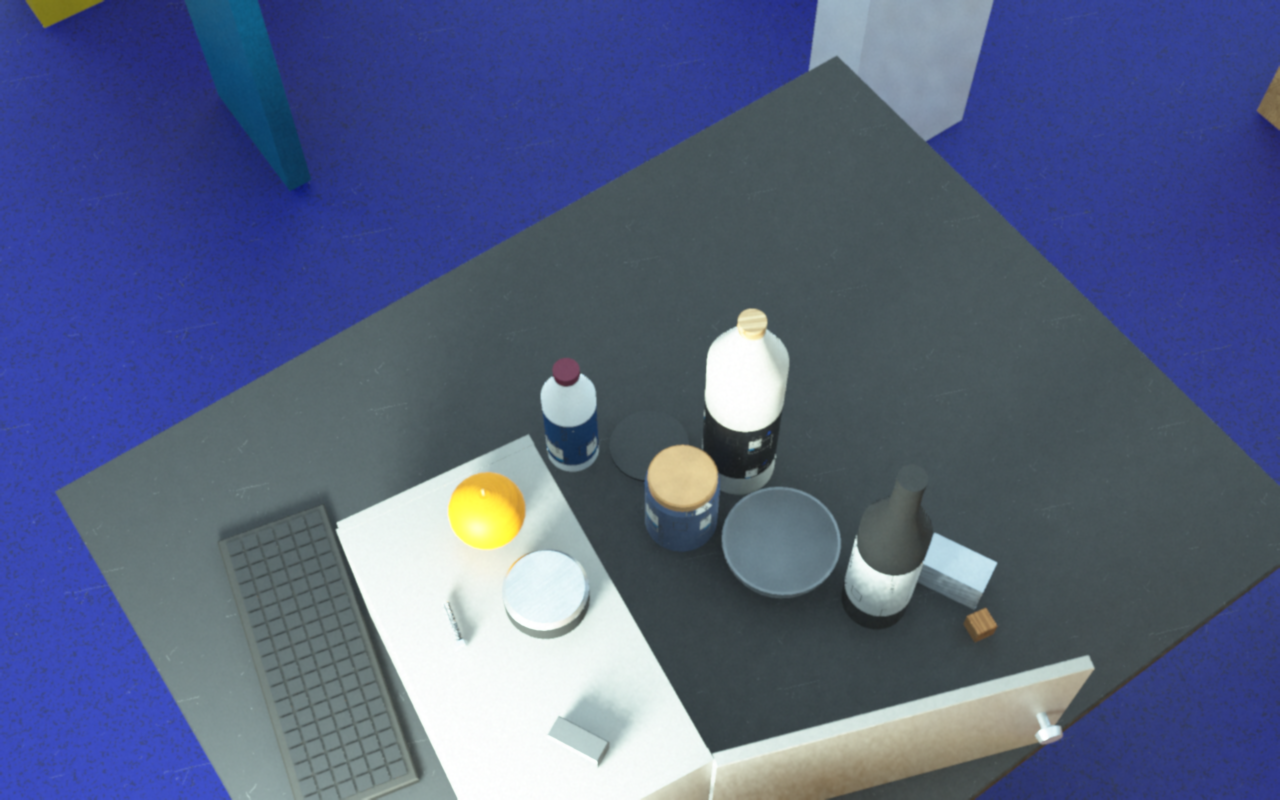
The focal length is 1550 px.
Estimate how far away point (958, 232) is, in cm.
204.3
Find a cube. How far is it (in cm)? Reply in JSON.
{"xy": [980, 625], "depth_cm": 173.7}
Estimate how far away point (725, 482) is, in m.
1.829
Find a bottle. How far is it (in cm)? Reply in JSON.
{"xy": [570, 417], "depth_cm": 175.4}
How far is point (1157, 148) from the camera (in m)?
3.138
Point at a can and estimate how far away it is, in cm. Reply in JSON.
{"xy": [546, 594], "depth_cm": 150.2}
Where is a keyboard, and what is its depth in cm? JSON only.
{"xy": [316, 661], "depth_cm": 173.1}
